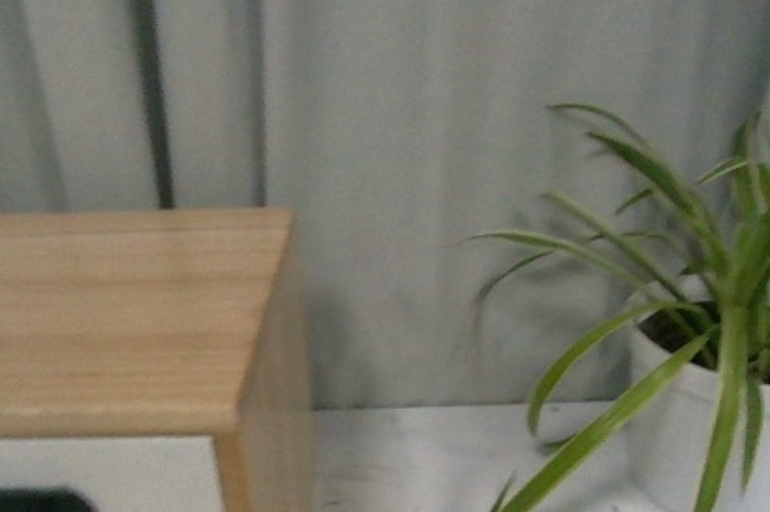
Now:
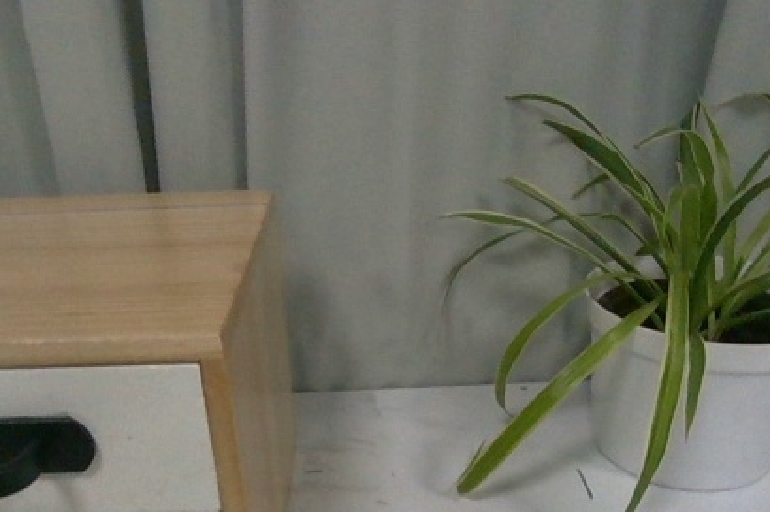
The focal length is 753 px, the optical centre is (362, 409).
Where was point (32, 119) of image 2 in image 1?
[39, 128]
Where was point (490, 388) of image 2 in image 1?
[521, 410]
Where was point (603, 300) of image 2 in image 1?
[646, 325]
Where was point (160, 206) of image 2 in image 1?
[175, 227]
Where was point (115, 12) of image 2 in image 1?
[126, 15]
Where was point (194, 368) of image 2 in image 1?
[206, 441]
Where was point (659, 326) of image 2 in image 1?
[711, 364]
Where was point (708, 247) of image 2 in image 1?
[765, 276]
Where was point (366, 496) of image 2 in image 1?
out of view
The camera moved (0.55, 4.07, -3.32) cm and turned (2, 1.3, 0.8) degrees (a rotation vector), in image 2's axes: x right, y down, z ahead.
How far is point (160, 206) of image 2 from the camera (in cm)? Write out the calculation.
Same point in image 1: (175, 227)
Lens distortion: small
Without the rotation = (175, 227) rotated by (-2, -1.3, -0.8) degrees = (156, 256)
Disparity in y = 256 - 206 = 50 px
Pixels from centre = 256 - 409 = -153 px
Depth = (focal length * move down - pixels from centre * move ahead) / disparity = (753 * 4.07 - (-153) * (-3.32)) / 50 = (3064.71 - 507.96) / 50 = 2556.75 / 50 = 51.1 cm
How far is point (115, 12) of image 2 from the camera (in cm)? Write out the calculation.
Same point in image 1: (126, 15)
Lens distortion: small
Without the rotation = (126, 15) rotated by (-2, -1.3, -0.8) degrees = (106, 49)
Disparity in y = 49 - 12 = 37 px
Pixels from centre = 49 - 409 = -360 px
Depth = (focal length * move down - pixels from centre * move ahead) / disparity = (753 * 4.07 - (-360) * (-3.32)) / 37 = (3064.71 - 1195.2) / 37 = 1869.51 / 37 = 50.5 cm
